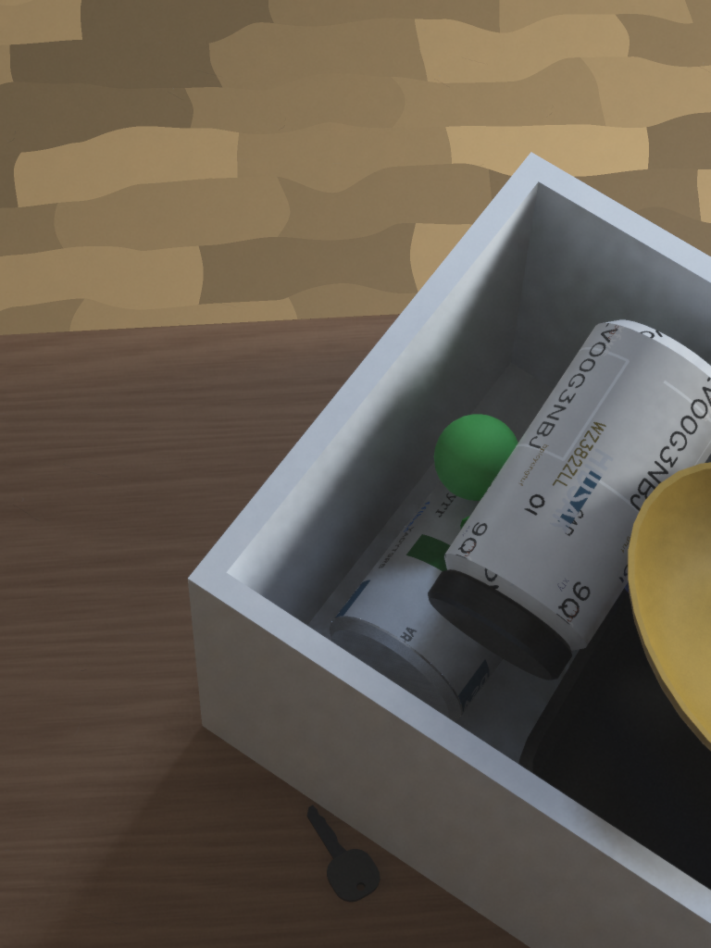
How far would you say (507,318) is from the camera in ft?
4.001

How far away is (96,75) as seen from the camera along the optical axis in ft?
7.070

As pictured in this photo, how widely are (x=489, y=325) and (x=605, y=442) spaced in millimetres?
148

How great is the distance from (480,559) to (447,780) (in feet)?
0.314

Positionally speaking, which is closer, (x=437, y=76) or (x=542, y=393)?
(x=542, y=393)

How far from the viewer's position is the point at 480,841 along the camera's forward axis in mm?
1071

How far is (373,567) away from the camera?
1.169 m

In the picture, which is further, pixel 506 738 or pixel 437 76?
pixel 437 76

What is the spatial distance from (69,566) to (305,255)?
88.8cm

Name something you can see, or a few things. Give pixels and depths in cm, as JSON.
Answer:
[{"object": "jar", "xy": [576, 498], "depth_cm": 106.1}, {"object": "key", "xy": [345, 864], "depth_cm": 115.7}]

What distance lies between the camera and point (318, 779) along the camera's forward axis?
3.752 ft

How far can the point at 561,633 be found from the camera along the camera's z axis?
1.065 meters

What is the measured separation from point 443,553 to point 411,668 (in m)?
0.056

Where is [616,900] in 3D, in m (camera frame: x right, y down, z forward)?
(0.106, 0.174, 1.022)

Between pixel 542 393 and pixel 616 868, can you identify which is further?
pixel 542 393

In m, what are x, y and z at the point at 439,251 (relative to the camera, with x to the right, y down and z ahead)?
(0.070, -0.185, 2.082)

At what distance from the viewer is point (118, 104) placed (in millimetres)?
2142

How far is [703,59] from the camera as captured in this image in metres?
2.175
